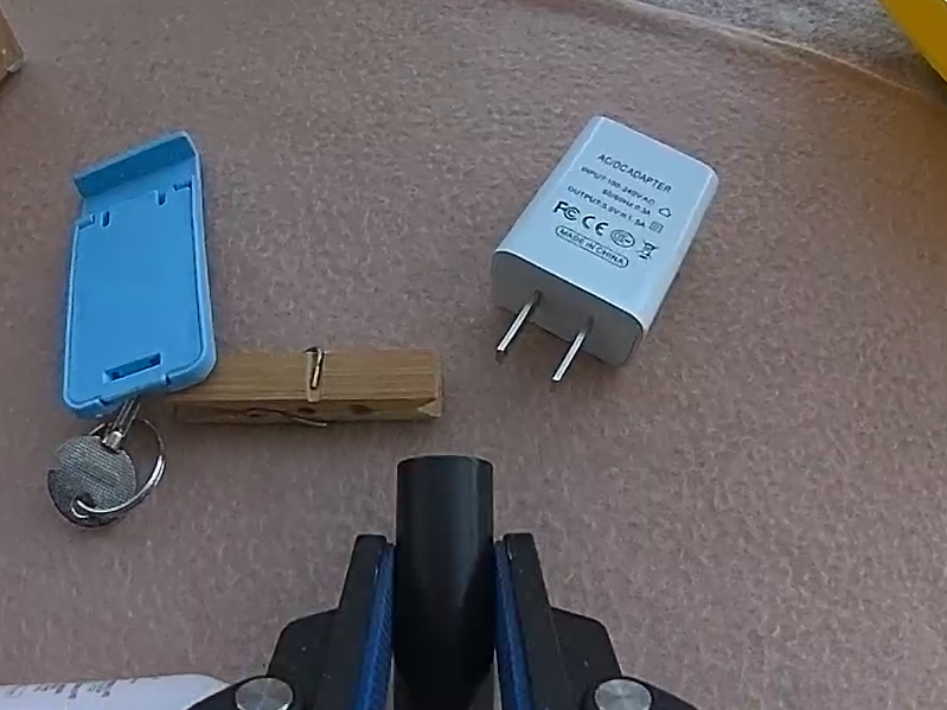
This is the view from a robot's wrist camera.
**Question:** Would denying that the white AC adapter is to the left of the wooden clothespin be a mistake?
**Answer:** No.

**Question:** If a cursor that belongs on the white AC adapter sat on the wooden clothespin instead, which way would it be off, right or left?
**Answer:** Left.

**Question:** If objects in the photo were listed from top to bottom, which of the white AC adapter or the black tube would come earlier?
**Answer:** The white AC adapter.

